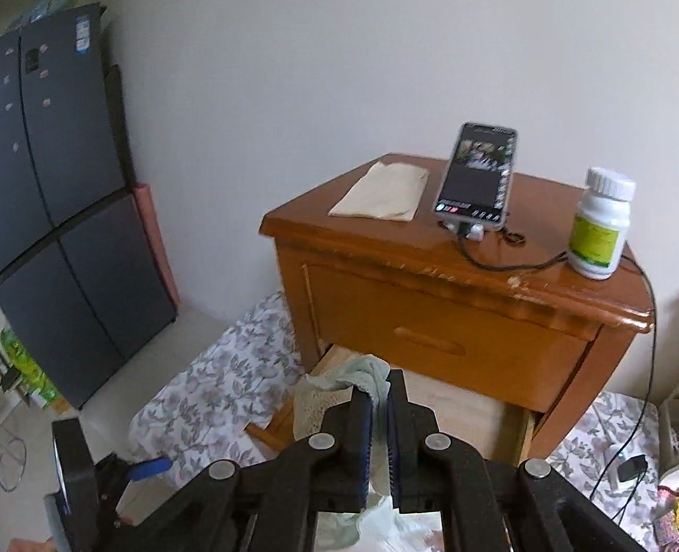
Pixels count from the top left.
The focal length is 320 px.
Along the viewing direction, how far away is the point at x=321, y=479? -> ~6.9cm
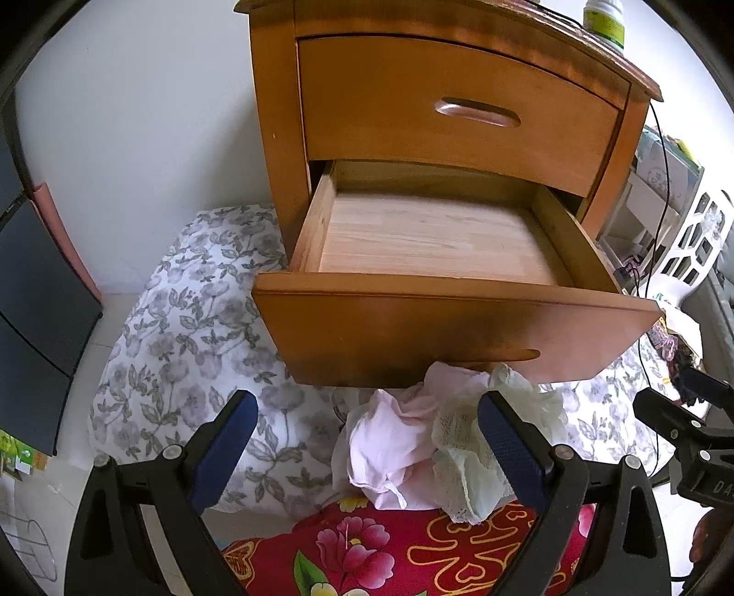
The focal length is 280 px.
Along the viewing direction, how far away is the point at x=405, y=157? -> ~28.0cm
